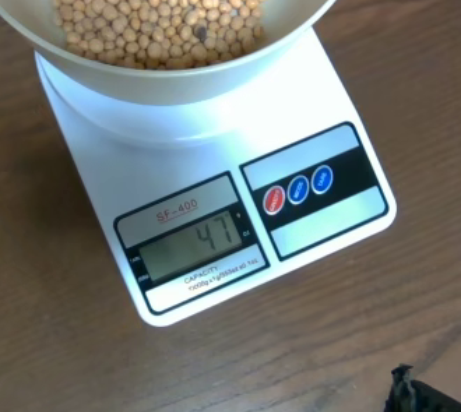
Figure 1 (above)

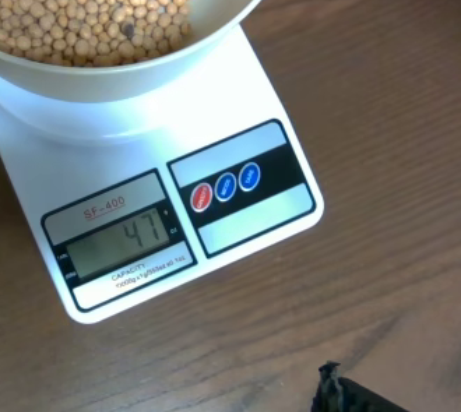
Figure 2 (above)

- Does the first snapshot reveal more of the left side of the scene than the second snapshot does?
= yes
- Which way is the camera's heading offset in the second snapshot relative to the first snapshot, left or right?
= right
